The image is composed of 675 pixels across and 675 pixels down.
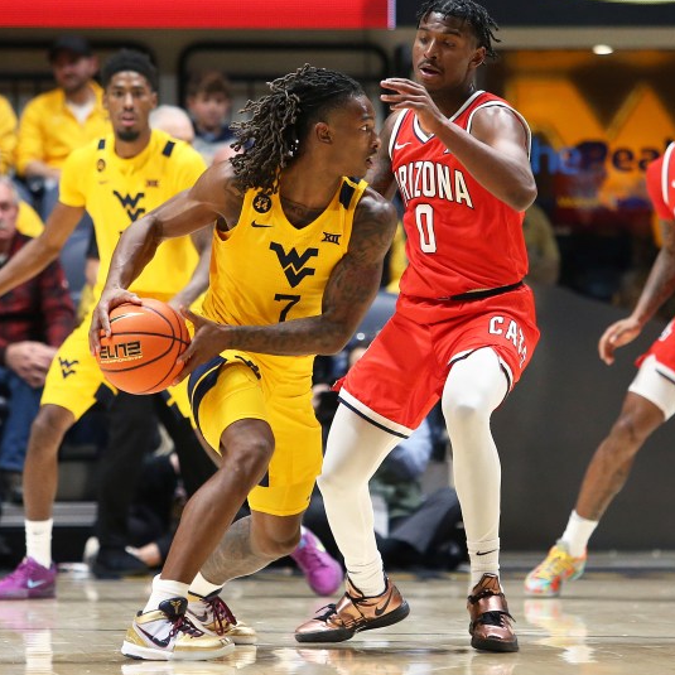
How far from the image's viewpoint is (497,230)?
395 inches

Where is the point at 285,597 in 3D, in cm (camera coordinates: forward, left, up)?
(1305, 22, -110)

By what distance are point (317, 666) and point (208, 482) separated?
0.62 meters

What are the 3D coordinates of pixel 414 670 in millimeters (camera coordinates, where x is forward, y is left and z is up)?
(8840, -220, -951)

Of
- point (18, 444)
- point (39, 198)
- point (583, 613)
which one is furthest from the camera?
point (39, 198)

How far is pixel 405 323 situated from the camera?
1012 cm

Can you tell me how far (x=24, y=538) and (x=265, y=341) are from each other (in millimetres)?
6385

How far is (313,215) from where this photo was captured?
962cm

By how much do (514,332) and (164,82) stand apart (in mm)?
10087

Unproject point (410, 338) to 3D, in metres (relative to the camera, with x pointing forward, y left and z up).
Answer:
(10.02, -0.24, 0.00)

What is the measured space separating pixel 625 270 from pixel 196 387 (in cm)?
927

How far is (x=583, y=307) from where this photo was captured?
16.1m

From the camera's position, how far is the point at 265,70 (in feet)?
64.4

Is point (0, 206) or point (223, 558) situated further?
point (0, 206)

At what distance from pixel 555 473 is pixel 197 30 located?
16.4 ft

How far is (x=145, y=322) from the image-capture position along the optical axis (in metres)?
8.98

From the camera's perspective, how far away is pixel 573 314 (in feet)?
52.7

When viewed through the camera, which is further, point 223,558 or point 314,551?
point 314,551

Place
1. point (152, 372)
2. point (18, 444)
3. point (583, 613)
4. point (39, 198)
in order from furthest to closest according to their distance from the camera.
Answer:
point (39, 198), point (18, 444), point (583, 613), point (152, 372)

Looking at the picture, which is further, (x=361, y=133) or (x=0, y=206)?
(x=0, y=206)

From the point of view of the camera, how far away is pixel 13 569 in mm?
15134

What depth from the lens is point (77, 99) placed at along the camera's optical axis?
18585 mm

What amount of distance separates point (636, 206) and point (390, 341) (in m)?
8.74
